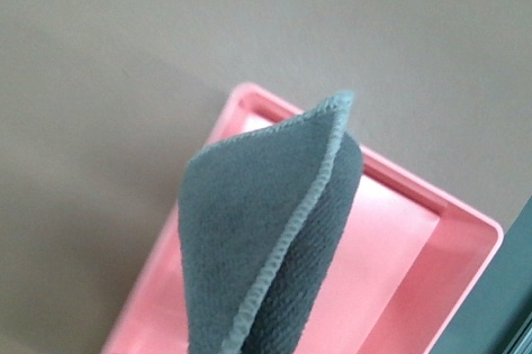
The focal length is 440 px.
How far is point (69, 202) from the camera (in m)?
0.437
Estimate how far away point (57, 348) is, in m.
0.467
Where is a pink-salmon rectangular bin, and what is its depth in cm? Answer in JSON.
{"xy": [414, 250], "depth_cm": 44.5}
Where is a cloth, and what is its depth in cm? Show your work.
Location: (267, 193)
Edge pixels: (183, 261), (312, 304)
Apparent size = √((312 - 183)² + (304 - 261)²) = 136 px
Actual size ≈ 4.1 cm
Depth = focal length × actual size / apparent size = 440 × 4.1 / 136 = 13.3 cm
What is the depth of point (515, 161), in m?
0.432
